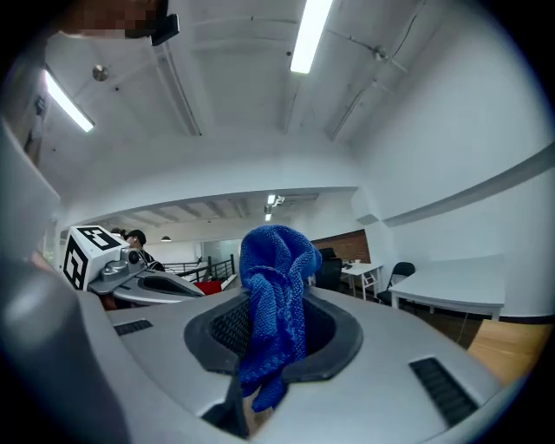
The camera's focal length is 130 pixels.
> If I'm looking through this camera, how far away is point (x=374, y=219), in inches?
roughly 80.3 in
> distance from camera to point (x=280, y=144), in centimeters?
roughly 212.9 cm
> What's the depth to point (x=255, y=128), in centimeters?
roughly 214.7 cm
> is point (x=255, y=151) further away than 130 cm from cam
yes
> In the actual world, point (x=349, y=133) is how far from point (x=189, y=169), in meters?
roughly 3.006 m
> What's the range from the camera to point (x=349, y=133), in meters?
roughly 2.085 m
